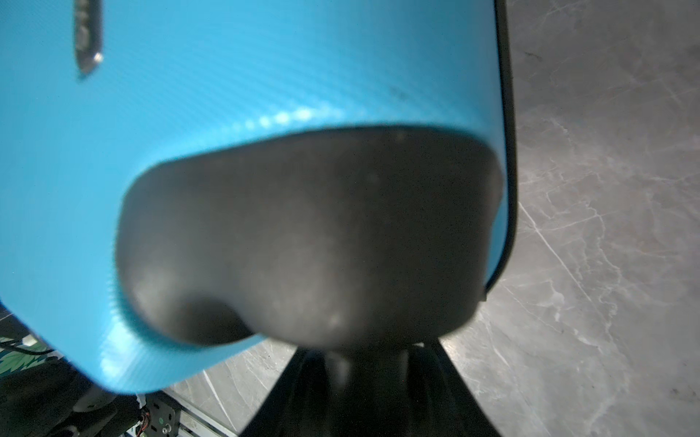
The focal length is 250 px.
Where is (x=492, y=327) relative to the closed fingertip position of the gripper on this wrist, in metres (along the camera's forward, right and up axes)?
(0.160, 0.134, -0.062)

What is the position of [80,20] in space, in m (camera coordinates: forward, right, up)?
(0.066, -0.077, 0.049)

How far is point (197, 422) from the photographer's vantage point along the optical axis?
0.408 meters

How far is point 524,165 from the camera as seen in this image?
0.239 metres

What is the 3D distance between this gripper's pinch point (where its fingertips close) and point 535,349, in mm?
239

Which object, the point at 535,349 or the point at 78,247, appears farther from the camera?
the point at 535,349

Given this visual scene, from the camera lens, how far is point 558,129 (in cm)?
22.8

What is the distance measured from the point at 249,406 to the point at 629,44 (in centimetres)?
59.3

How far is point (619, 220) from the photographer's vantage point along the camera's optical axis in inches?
8.50

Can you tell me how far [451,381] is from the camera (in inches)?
2.80

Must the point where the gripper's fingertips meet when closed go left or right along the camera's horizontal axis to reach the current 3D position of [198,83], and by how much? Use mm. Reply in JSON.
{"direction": "left", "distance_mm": 33}

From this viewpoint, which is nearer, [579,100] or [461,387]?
[461,387]

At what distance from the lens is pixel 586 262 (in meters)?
0.226

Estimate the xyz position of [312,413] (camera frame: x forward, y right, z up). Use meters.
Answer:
(0.065, -0.013, -0.050)

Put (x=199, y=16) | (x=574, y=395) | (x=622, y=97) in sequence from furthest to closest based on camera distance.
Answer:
(x=574, y=395), (x=622, y=97), (x=199, y=16)

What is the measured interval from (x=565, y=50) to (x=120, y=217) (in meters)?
0.326

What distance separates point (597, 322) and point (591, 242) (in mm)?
69

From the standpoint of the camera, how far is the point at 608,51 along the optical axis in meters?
0.214

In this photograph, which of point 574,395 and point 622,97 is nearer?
point 622,97

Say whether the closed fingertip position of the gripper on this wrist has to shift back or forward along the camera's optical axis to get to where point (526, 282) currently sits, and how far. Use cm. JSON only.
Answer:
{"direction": "forward", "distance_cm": 14.8}

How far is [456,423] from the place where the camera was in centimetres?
5.8

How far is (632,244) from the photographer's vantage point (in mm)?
214

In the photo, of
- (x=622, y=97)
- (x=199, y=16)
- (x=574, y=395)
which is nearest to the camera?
(x=199, y=16)

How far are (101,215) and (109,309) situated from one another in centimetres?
2.3

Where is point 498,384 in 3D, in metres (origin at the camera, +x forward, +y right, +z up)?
(0.254, 0.140, -0.168)

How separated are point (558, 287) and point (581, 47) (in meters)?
0.207

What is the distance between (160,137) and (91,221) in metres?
0.033
